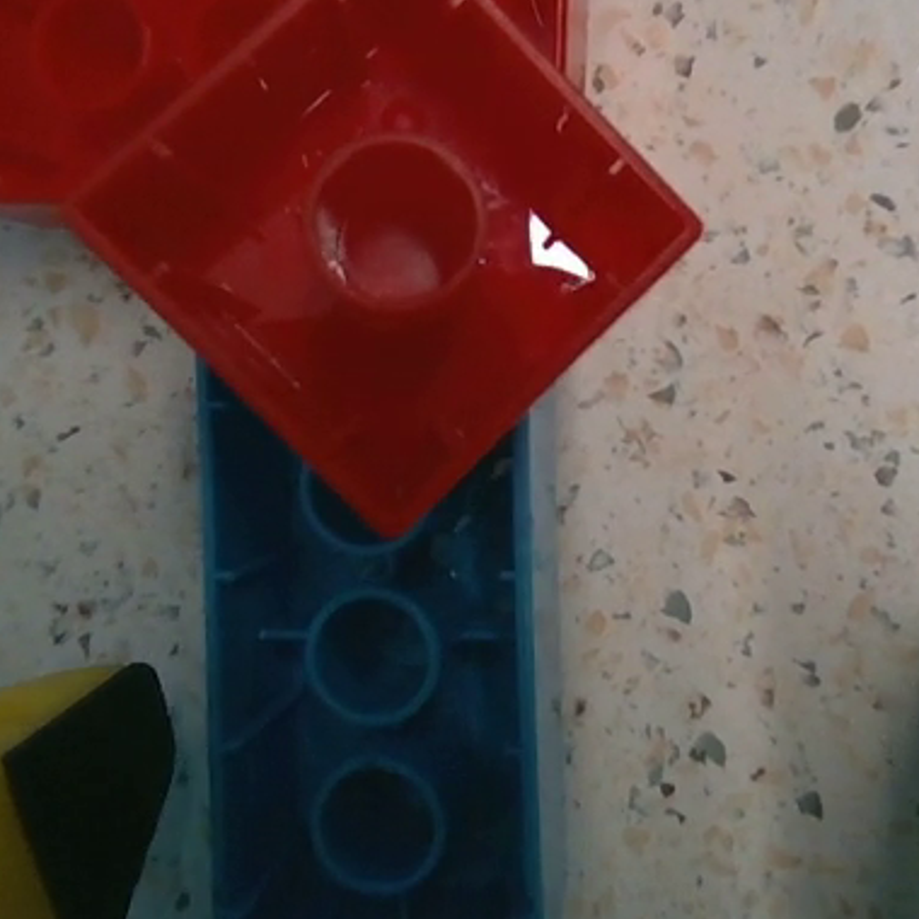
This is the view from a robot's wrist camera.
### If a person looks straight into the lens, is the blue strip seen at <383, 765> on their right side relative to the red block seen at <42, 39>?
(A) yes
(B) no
B

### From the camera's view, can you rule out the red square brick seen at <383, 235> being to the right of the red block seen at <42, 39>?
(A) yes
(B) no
B

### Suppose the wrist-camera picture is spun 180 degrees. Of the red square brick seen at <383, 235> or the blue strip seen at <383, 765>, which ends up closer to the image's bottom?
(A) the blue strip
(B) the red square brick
B

